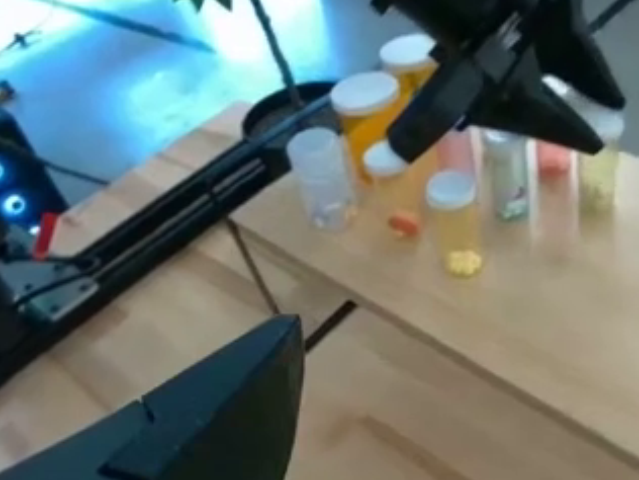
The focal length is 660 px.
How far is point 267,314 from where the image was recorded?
607 millimetres

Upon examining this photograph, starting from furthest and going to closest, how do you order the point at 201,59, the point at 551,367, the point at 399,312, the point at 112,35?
the point at 112,35 > the point at 201,59 > the point at 399,312 > the point at 551,367

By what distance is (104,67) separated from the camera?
127.90 inches

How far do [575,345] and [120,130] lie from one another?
2.627 m

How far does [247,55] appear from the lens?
9.791 ft

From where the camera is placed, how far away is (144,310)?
65.6cm

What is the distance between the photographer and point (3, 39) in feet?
12.327

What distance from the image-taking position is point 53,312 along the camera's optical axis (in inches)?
25.62

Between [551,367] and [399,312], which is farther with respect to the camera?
[399,312]

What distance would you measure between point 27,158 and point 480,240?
1.984 metres

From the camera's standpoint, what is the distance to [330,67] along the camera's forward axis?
9.143ft

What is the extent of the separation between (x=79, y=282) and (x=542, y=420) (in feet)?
1.479

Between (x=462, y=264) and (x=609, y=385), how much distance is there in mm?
109

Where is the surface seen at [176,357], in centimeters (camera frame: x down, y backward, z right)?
(10.1, -59.8, -11.9)

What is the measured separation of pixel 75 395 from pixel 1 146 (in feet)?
5.374

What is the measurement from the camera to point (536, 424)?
44.9 cm

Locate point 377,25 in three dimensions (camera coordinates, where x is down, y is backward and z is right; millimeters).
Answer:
(-972, -2982, 267)

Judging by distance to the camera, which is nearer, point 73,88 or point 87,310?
point 87,310

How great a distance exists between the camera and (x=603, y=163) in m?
0.372

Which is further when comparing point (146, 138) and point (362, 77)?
point (146, 138)

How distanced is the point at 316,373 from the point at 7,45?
3.641 meters

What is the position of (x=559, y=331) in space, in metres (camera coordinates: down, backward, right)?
(0.048, -0.329, 0.125)

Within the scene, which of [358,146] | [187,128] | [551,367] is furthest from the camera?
[187,128]
